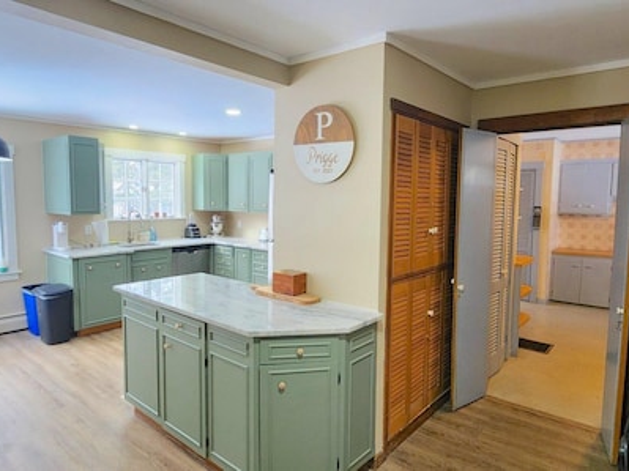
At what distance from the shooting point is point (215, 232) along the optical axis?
21.8 feet

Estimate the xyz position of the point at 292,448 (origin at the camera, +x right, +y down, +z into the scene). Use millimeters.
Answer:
(-110, 1076, 2202)

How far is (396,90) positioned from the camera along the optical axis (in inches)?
96.5

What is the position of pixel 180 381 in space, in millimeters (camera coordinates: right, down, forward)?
(-782, 858, 2554)

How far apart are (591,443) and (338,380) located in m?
1.86

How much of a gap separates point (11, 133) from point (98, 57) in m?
2.79

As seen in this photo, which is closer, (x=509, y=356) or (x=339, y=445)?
(x=339, y=445)

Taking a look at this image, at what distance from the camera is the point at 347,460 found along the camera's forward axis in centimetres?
232

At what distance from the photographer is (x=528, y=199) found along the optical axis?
661cm

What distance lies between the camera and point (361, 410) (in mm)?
2402

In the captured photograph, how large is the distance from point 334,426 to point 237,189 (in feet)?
14.7

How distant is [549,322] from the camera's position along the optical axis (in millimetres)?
5537

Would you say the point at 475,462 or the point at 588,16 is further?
the point at 475,462

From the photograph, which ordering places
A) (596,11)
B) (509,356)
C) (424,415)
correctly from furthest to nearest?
(509,356), (424,415), (596,11)

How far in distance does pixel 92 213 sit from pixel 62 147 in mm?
781

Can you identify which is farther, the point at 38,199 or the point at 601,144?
the point at 601,144

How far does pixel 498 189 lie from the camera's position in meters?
3.52

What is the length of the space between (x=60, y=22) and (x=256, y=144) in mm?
4558

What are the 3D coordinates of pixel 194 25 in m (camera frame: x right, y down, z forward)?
(-0.62, -1.08, 2.26)

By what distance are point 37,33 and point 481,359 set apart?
363 centimetres

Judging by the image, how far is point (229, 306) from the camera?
2515 millimetres

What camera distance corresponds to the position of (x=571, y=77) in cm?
287

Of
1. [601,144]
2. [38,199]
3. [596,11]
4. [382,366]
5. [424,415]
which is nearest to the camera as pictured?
[596,11]
